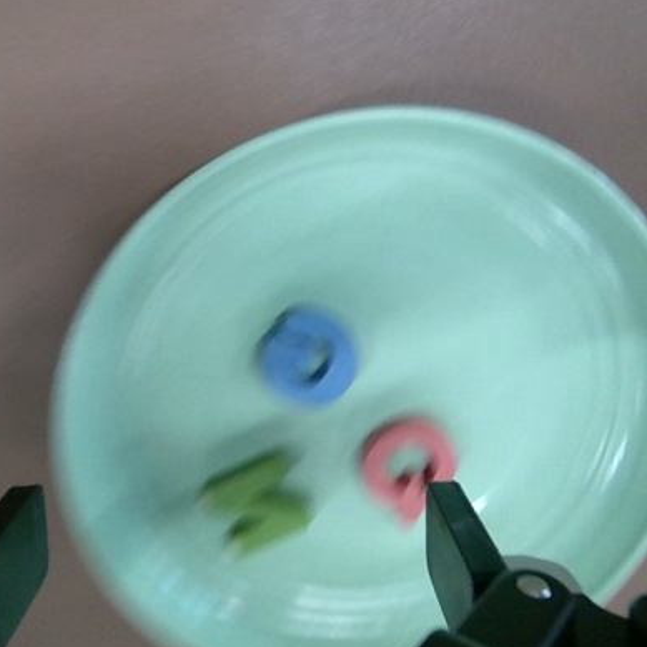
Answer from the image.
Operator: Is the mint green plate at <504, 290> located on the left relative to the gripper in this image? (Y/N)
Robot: N.
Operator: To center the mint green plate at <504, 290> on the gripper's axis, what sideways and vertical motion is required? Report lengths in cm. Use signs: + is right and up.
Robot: [8.6, 4.4]
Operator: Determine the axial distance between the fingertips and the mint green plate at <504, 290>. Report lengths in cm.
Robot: 5.2
